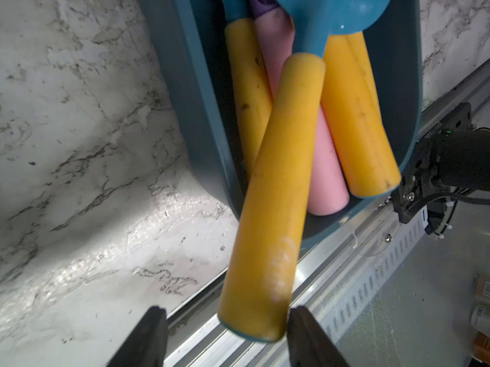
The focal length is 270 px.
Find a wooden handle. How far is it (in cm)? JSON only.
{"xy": [256, 297], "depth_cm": 7.7}
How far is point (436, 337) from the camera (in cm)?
41.6
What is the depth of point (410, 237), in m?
0.330
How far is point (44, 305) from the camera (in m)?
0.133
